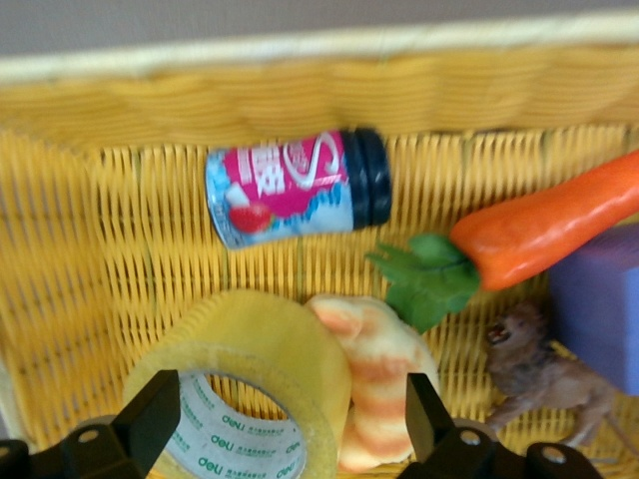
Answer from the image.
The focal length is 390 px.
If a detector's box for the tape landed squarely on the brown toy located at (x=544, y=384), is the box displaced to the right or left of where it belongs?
right
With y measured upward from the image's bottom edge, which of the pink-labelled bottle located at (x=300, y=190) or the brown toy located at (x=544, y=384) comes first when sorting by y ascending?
the brown toy
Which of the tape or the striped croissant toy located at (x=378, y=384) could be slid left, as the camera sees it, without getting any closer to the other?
the tape
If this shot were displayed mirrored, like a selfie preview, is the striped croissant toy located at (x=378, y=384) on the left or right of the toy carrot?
right
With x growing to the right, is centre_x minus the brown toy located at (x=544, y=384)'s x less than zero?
yes
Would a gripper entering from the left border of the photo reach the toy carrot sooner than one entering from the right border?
no
